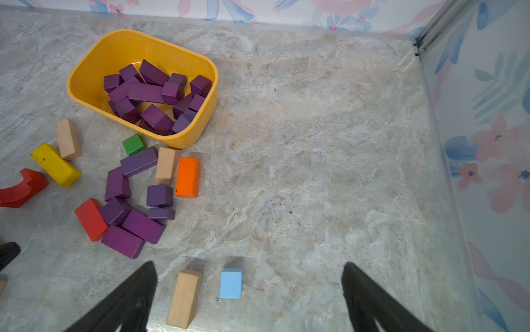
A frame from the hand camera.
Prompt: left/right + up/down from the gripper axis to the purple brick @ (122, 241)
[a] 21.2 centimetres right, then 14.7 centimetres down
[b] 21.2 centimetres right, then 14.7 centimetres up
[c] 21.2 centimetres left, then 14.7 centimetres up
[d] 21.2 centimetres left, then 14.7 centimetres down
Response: d

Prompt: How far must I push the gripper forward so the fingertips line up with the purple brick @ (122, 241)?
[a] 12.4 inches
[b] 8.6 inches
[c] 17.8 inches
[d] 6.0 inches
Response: d

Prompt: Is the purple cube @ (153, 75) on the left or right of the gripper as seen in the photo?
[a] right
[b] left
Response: b

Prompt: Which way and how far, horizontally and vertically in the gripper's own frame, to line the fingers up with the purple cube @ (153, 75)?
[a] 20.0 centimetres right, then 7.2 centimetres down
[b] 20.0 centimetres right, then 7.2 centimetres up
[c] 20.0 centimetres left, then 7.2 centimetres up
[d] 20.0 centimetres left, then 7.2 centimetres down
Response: c

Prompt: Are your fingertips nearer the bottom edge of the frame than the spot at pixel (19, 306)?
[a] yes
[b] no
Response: b

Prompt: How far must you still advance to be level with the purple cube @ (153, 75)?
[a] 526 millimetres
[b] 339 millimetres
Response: b

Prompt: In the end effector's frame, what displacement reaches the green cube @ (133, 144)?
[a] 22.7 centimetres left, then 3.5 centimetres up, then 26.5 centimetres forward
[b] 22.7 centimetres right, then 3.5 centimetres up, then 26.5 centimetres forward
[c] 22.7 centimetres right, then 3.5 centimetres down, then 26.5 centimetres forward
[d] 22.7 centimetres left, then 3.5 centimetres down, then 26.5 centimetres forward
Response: d

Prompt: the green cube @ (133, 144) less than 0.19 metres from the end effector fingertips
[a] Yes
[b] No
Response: b

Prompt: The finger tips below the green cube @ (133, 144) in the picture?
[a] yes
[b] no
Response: a

